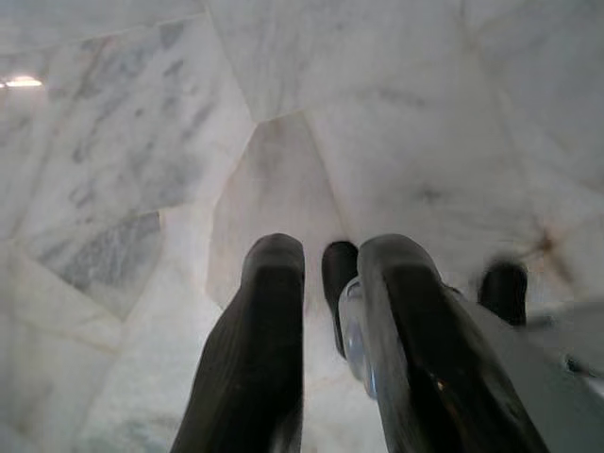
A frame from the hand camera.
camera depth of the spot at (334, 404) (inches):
24.3
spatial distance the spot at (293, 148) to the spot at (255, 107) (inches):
3.8
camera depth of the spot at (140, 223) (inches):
25.0
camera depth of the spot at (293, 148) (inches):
25.0
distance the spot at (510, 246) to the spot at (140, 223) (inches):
24.1
